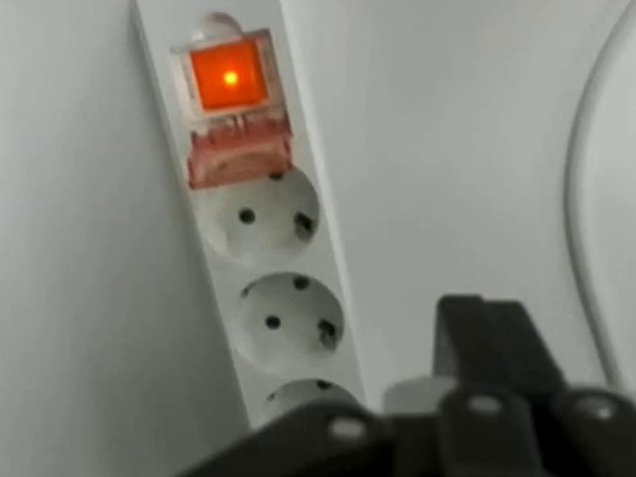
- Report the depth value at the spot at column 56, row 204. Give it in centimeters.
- 37.0cm
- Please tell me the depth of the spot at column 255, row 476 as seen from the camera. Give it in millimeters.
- 110mm
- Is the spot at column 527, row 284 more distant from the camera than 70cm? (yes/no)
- no
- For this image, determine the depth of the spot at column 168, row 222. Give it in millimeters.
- 373mm
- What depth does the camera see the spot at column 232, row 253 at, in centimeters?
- 33.9cm
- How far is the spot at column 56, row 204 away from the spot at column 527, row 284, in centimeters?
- 18.2cm
